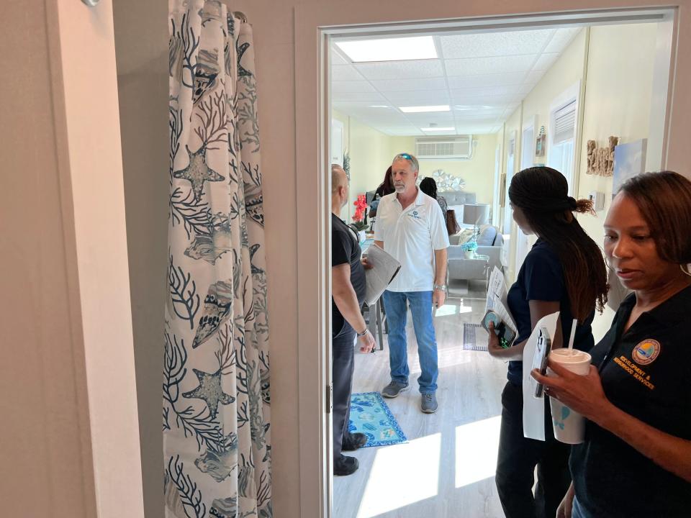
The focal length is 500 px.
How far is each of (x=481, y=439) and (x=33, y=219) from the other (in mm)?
2926

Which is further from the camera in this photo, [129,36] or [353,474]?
[353,474]

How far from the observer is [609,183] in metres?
2.35

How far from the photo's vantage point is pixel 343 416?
2.53 m

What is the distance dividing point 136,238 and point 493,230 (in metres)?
6.33

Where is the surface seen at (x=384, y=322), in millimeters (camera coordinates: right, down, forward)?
(390, 646, 5039)

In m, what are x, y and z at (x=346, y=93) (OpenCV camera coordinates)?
(0.01, -1.91, 5.74)

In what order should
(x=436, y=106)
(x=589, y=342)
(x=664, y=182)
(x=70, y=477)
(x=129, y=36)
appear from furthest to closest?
1. (x=436, y=106)
2. (x=589, y=342)
3. (x=129, y=36)
4. (x=664, y=182)
5. (x=70, y=477)

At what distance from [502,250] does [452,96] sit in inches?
105

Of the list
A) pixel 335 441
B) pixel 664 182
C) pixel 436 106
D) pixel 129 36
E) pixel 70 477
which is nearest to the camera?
pixel 70 477

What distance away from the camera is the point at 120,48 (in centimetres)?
131

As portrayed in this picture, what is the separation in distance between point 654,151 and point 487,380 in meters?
2.86

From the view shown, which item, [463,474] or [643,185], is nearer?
[643,185]

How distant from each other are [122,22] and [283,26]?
43 centimetres

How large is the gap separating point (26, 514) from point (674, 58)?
144 cm

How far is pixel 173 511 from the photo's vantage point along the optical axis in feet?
3.77

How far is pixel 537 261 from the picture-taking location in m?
1.47

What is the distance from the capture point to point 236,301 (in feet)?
3.96

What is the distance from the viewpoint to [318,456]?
1.44 metres

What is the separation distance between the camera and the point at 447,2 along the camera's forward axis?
120cm

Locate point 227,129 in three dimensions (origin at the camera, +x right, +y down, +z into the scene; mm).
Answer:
(-267, -295, 1128)

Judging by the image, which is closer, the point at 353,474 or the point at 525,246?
the point at 353,474

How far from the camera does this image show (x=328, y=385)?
144 centimetres
